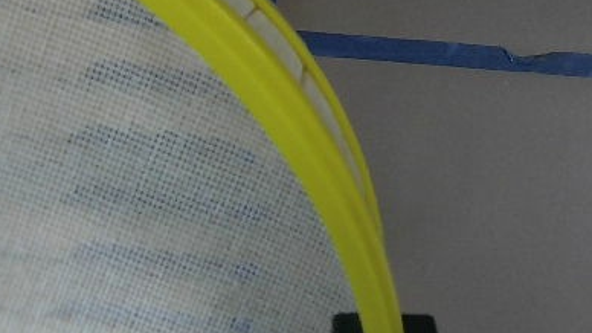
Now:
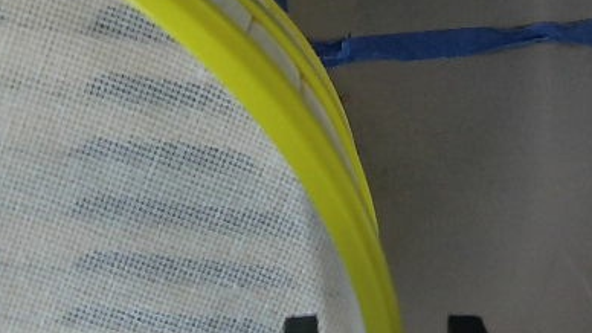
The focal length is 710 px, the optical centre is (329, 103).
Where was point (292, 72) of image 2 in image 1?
moved
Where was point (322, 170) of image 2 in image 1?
moved
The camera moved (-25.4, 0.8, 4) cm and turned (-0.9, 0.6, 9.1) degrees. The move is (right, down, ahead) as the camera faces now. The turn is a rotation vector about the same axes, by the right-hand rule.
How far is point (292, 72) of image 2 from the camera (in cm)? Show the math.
Match in image 1: it moved, so can't triangulate
Depth by eye ≈ 14.1 cm
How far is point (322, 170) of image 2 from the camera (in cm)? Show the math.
Match in image 1: it moved, so can't triangulate
Depth by eye ≈ 12.7 cm
